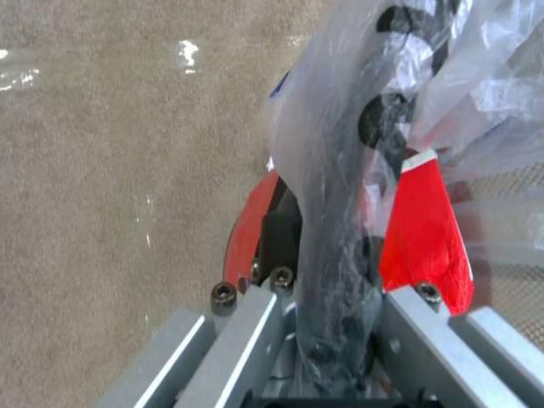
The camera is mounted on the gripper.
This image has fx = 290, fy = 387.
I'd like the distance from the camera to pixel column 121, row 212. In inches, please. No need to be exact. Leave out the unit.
16
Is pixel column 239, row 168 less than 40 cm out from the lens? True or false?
false
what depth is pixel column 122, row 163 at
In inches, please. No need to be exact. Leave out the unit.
17
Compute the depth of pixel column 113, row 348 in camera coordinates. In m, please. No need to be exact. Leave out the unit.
0.39
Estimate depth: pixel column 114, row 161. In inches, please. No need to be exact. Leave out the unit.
17
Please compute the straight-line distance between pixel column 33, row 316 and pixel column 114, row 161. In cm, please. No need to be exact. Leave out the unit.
18
